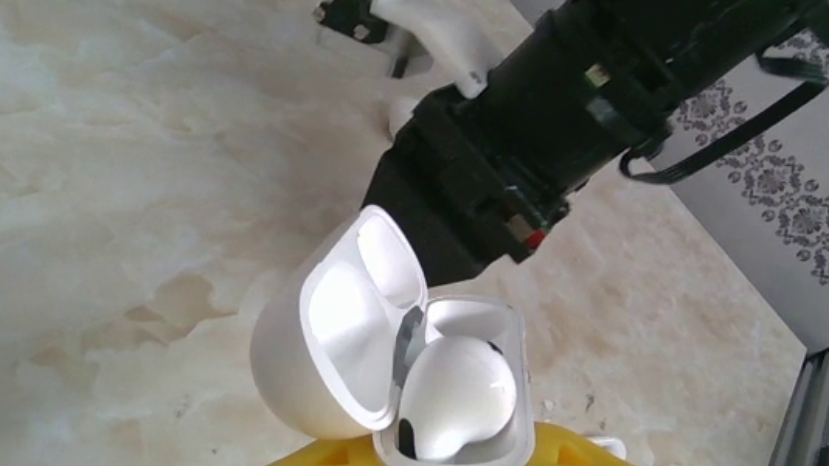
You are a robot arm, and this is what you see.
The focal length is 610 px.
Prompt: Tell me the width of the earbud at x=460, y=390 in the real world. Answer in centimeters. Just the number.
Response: 1.5

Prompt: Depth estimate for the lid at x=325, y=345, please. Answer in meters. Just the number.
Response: 0.078

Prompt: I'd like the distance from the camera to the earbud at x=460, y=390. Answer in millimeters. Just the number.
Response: 79

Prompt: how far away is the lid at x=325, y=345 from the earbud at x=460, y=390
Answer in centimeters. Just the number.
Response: 1.8

